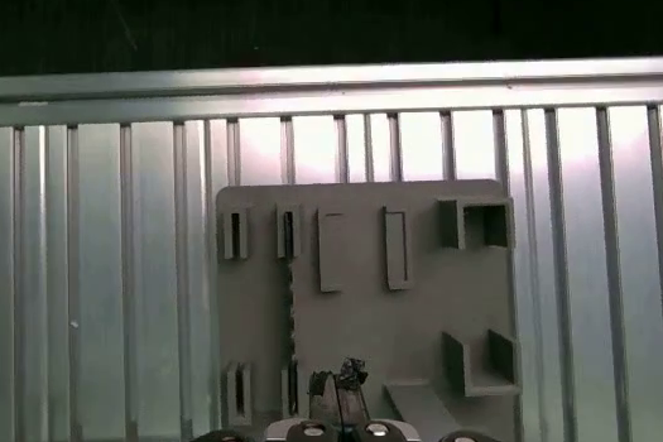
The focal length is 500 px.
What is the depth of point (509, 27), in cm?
121.8
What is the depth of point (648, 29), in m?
1.23
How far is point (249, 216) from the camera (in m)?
0.36
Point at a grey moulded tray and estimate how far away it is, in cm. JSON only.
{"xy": [385, 274], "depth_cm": 35.8}
